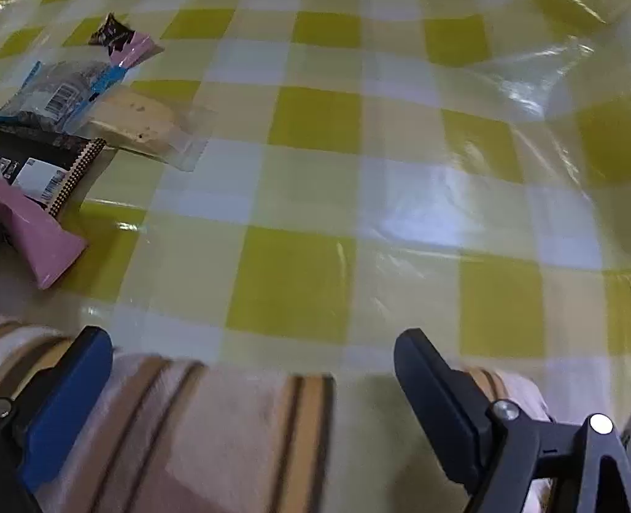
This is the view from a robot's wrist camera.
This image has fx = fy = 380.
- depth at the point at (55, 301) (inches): 6.4
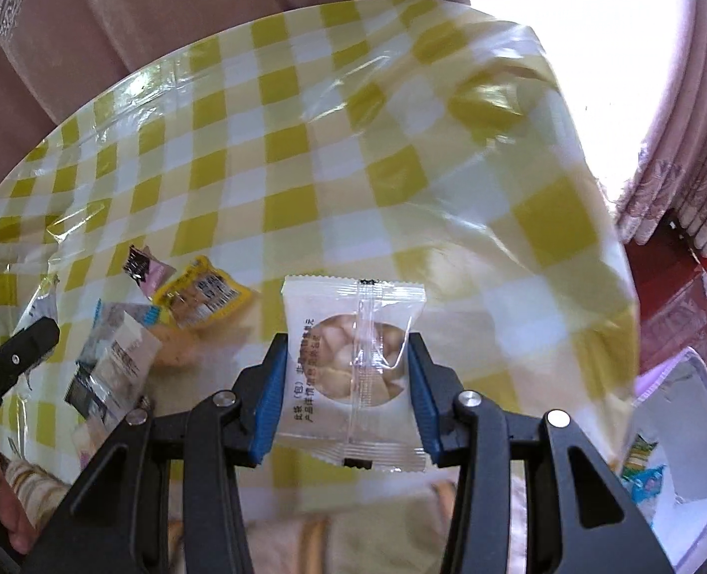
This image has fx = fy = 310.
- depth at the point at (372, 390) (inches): 4.0
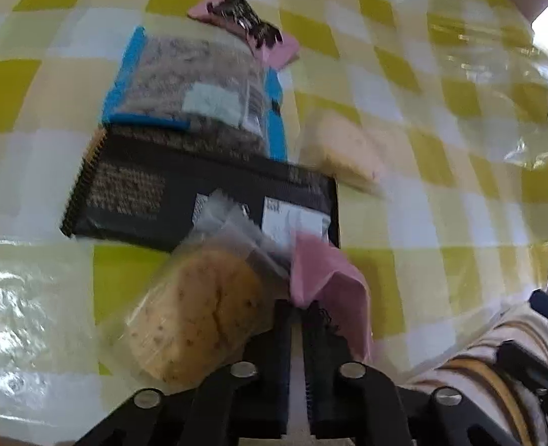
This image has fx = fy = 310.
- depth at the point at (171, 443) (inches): 2.3
